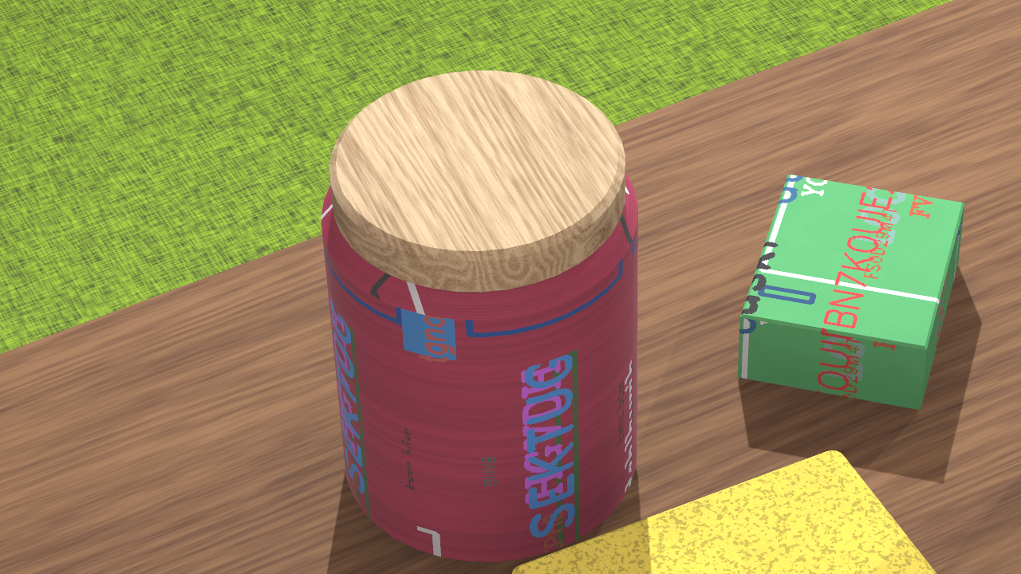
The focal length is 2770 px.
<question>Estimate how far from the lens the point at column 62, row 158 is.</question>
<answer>The camera is 2.364 meters from the point at column 62, row 158.</answer>
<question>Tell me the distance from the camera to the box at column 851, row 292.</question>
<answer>Roughly 0.865 meters from the viewpoint.</answer>
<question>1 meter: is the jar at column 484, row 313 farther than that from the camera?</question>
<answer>No</answer>
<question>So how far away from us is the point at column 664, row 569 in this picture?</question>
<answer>I'd say 0.768 meters.</answer>
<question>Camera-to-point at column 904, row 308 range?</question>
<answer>0.859 meters or so.</answer>
